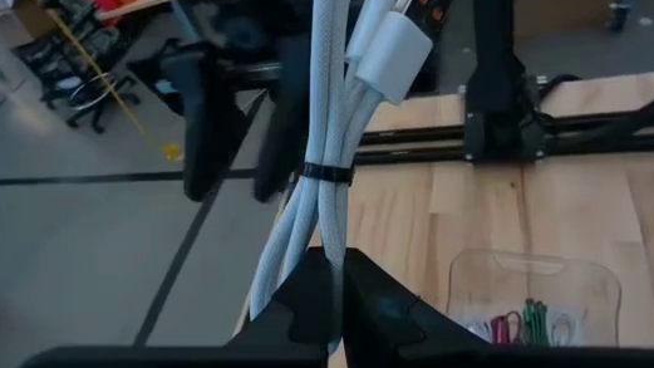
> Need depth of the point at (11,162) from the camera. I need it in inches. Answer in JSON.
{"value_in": 131.0}
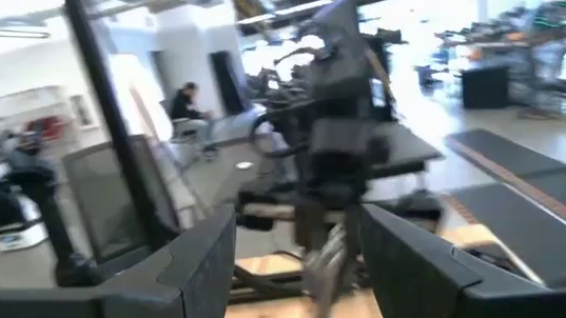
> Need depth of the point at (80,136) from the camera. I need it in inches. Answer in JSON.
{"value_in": 196.1}
